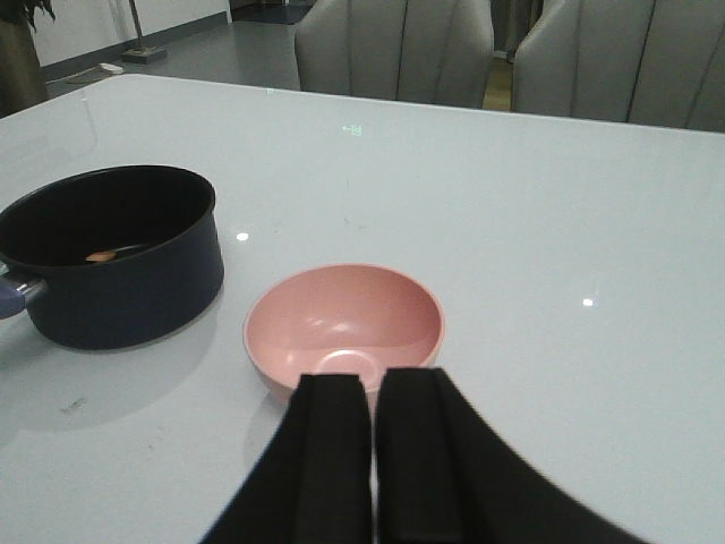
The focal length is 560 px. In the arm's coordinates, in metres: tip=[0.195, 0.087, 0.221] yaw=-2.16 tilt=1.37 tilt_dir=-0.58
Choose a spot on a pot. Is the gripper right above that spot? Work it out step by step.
Pot: pixel (96, 289)
Where the gripper would land: (372, 412)
Gap right in the image: about -0.199 m
Gap up in the image: about 0.245 m
Image right, in the arm's axes = (cos(yaw), sin(yaw)) = (cos(-2.16), sin(-2.16)) = (-0.556, -0.831)
Image up, in the arm's axes = (-sin(yaw), cos(yaw)) = (0.831, -0.556)
Move = gap right * image right + gap up * image up = -0.199 * (-0.556, -0.831) + 0.245 * (0.831, -0.556) = (0.314, 0.029) m
Target = tip + move = (0.195, 0.087) + (0.314, 0.029) = (0.509, 0.116) m
Length of the move = sqrt(0.314^2 + 0.029^2) = 0.315 m
Lined up (within 0.02 m)? 0.315 >= 0.02, so no
